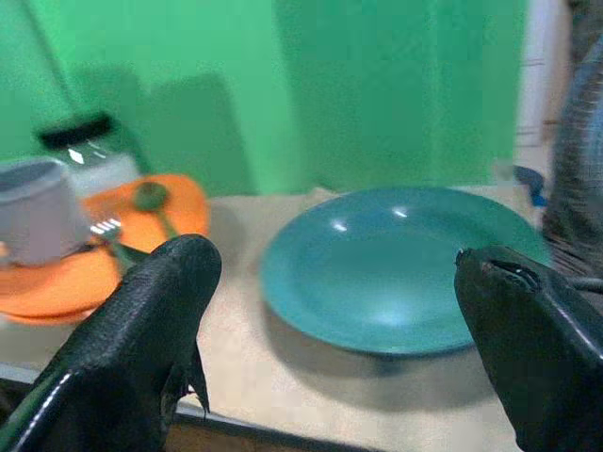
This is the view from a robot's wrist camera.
In terms of distance to the camera, between the point at column 521, row 414 and the point at column 373, row 66 the larger belongs to the point at column 373, row 66.
In terms of distance to the camera, between the point at column 57, row 189 and the point at column 350, row 313 the larger belongs to the point at column 57, row 189.
In terms of distance to the camera, between the point at column 284, row 269 and the point at column 541, row 390 the larger belongs to the point at column 284, row 269.
In camera coordinates, the point at column 376, row 418 has a depth of 22.1 centimetres.
